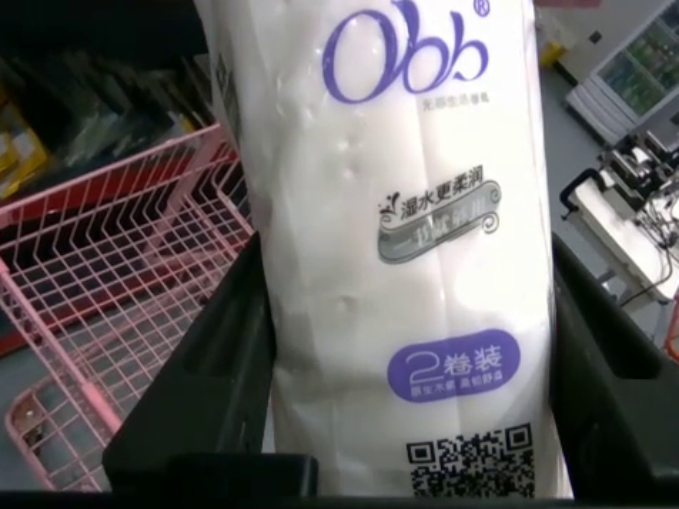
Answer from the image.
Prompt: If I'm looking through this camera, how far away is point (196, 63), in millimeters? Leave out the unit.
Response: 1170

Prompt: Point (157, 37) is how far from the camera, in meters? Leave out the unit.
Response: 1.070

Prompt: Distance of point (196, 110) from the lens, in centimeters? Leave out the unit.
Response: 111.0

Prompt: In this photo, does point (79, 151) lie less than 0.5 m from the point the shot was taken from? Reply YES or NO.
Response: NO

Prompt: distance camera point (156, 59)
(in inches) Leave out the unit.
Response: 43.7

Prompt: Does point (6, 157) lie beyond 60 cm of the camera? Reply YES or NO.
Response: YES

